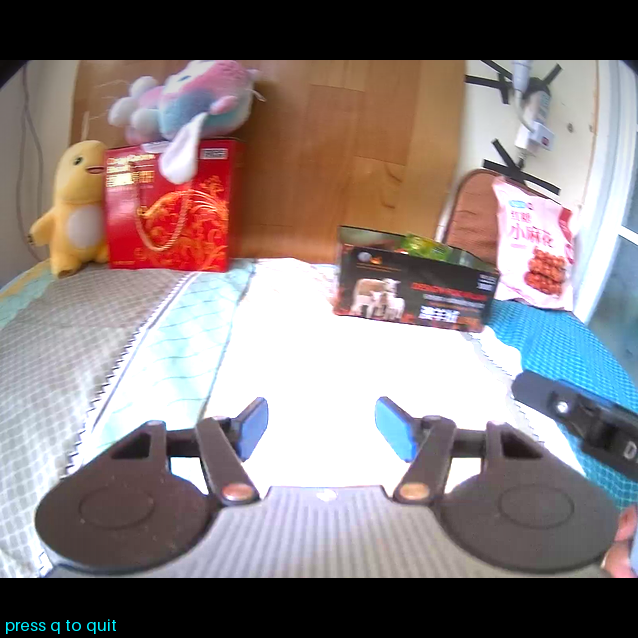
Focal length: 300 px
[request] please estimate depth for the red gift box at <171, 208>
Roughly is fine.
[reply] 35 cm
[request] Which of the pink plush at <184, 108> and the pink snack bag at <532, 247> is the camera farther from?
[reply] the pink snack bag
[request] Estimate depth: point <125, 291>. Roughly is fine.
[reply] 32 cm
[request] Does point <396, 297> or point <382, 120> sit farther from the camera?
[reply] point <382, 120>
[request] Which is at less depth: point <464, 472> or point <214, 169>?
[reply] point <464, 472>
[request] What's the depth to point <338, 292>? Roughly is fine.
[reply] 33 cm
